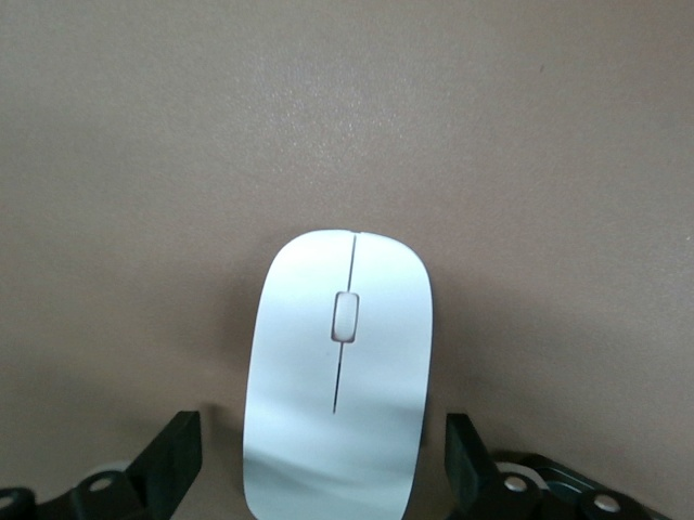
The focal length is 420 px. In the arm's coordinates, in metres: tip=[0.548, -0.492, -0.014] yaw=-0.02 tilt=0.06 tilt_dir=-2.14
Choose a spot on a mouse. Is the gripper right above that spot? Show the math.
Mouse: pixel (338, 384)
Where the gripper would land: (324, 423)
Error right in the image ≈ 0.008 m
Error up in the image ≈ 0.027 m
Image right, in the arm's axes = (cos(yaw), sin(yaw)) = (cos(-0.02), sin(-0.02)) = (1.000, -0.020)
Image up, in the arm's axes = (-sin(yaw), cos(yaw)) = (0.020, 1.000)
Move = error right × image right + error up × image up = 0.008 × (1.000, -0.020) + 0.027 × (0.020, 1.000) = (0.009, 0.027) m
Target = tip + move = (0.548, -0.492) + (0.009, 0.027) = (0.557, -0.465) m
Length of the move = √(0.009² + 0.027²) = 0.028 m
Lined up (within 0.02 m)? 0.028 ≥ 0.02, so no
